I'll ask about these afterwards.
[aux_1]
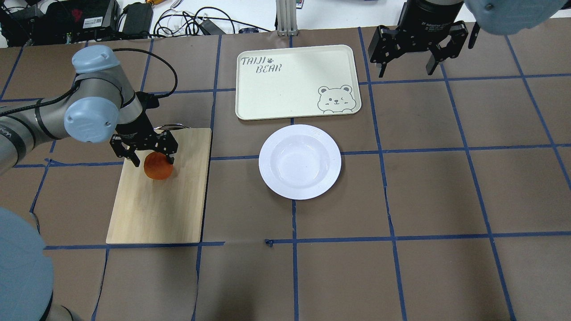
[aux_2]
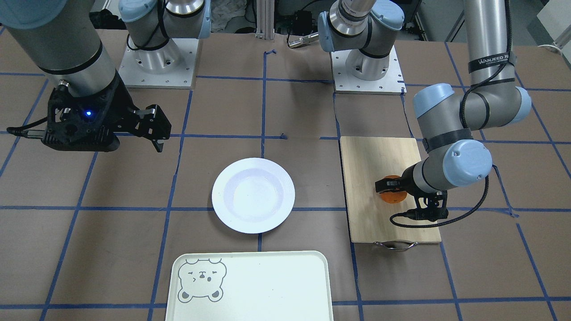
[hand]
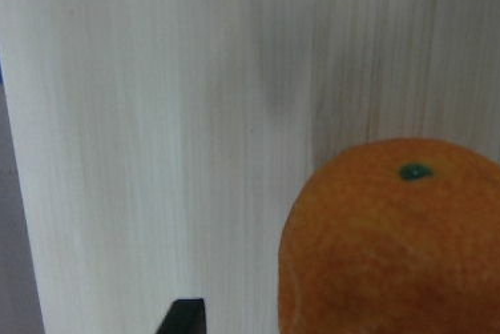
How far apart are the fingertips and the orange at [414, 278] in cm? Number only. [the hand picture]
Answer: 3.3
